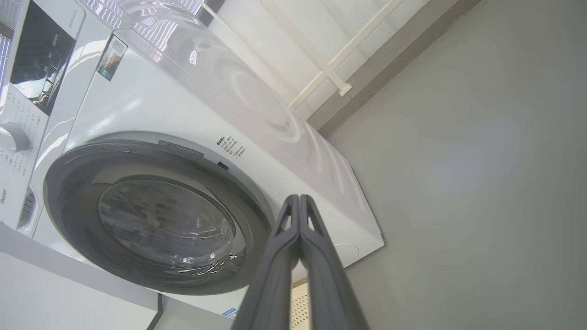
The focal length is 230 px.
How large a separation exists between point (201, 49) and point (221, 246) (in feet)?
1.530

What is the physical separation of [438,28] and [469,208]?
0.913m

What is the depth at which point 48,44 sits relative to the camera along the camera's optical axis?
30.5 cm

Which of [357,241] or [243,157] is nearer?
[243,157]

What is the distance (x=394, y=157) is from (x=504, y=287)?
0.481 metres

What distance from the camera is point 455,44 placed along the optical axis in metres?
0.879

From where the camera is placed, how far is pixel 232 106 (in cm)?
43.0

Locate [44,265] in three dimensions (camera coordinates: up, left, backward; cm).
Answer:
(-49.6, 149.4, -129.2)

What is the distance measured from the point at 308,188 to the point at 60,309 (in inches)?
73.48

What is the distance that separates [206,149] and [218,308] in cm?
58.9

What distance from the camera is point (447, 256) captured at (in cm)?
47.9

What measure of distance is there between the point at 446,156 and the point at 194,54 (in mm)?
680

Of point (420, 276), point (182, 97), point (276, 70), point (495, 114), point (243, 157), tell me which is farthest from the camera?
point (276, 70)

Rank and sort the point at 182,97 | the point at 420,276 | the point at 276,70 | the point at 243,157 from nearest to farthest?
the point at 182,97 < the point at 243,157 < the point at 420,276 < the point at 276,70

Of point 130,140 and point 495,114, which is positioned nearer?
point 130,140

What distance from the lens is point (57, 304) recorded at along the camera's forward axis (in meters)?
1.313

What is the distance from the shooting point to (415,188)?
0.644 m

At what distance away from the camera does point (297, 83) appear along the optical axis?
131.6 cm

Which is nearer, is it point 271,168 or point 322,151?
point 271,168

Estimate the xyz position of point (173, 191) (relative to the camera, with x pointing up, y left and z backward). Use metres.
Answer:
(-0.016, 0.241, -0.455)

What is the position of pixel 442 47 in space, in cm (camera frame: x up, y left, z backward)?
(57.9, -64.0, -93.0)

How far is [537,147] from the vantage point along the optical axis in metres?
0.460

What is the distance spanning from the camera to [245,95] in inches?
20.52
